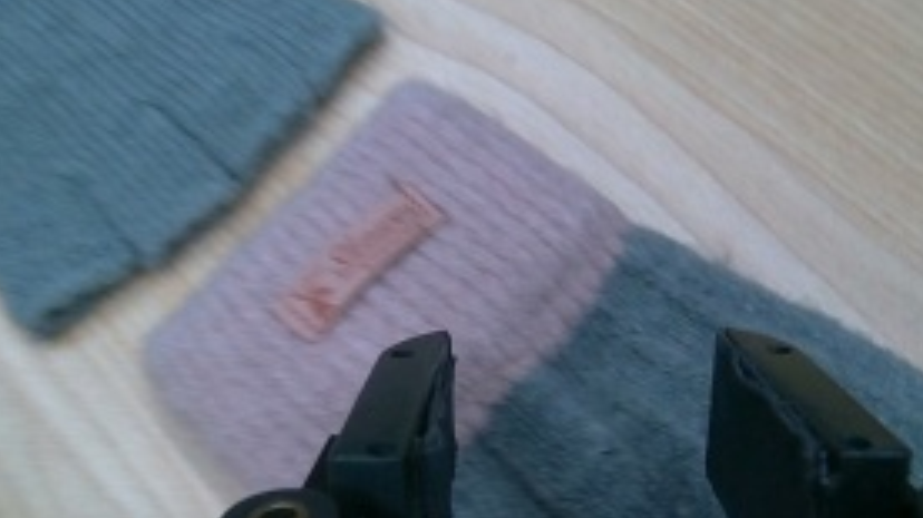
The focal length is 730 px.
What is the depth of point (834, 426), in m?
0.07
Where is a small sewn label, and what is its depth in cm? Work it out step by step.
Location: (372, 245)
Edges: (289, 326), (422, 199)
Size in the image = √((422 - 289)² + (326 - 199)²) = 184 px
Real size ≈ 3.6 cm
Distance = focal length × real size / size in the image = 730 × 3.6 / 184 = 14.3 cm
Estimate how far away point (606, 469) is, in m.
0.13
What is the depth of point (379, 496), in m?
0.07
